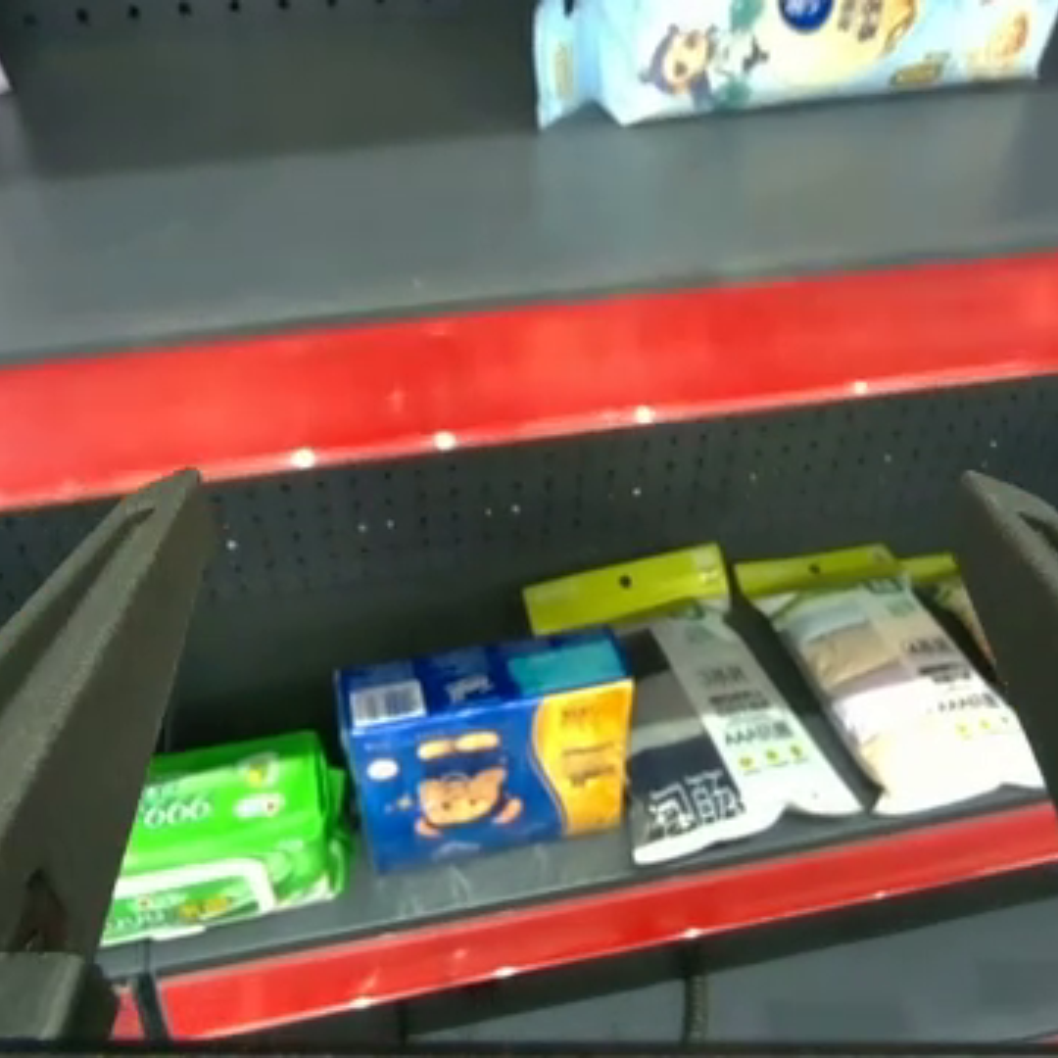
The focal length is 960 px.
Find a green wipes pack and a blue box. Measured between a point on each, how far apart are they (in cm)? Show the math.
Green wipes pack: at (236, 853), depth ≈ 52.0 cm
Blue box: at (486, 730), depth ≈ 52.7 cm
Gap in the image plane ≈ 15.1 cm
Depth gap = 52.7 - 52.0 = 0.7 cm
Distance = √(gap in the image plane² + depth gap²) = √(15.1² + 0.7²) = 15.1 cm
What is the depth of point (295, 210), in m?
0.34
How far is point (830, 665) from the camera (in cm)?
69.3
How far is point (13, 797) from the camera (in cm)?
7.8
